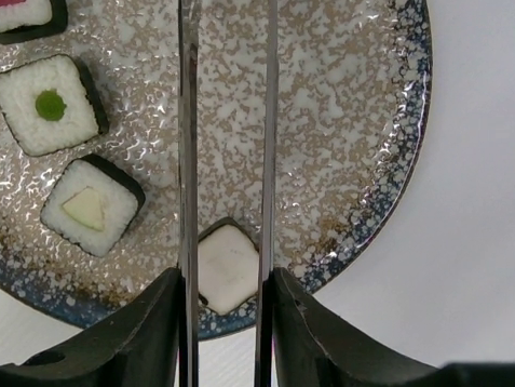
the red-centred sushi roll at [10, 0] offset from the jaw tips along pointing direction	11.2 cm.
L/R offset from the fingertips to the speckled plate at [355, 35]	6.5 cm to the right.
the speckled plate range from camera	21.6 cm.
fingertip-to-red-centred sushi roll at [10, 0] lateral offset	9.6 cm to the left.
